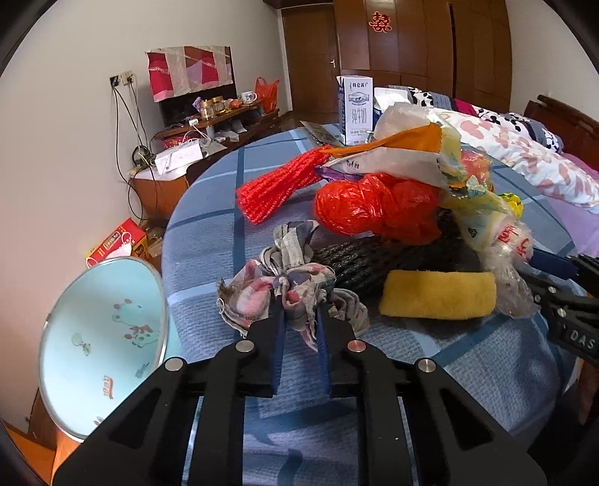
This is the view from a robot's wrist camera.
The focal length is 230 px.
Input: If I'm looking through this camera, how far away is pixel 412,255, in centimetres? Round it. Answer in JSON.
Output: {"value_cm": 14}
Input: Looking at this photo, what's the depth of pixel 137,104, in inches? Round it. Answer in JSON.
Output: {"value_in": 38}
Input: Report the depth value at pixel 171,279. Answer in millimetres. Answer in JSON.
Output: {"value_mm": 177}
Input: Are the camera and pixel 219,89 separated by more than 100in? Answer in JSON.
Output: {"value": false}
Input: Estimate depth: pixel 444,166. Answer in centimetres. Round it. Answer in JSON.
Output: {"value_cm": 10}
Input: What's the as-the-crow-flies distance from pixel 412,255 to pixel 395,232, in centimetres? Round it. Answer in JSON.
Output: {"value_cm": 2}
